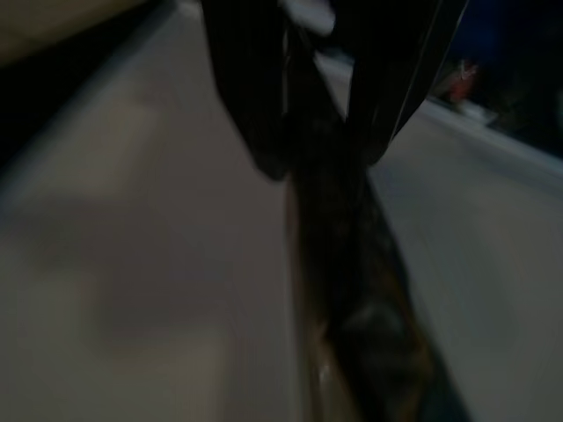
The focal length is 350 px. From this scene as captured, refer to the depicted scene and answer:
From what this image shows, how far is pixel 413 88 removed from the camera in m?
0.076

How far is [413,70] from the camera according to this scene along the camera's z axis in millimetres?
67

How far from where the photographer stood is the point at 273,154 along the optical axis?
0.083 meters

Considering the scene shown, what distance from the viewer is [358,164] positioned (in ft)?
0.263

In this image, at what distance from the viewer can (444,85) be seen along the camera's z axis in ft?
2.825

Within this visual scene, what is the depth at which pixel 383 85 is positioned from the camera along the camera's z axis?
0.225 ft
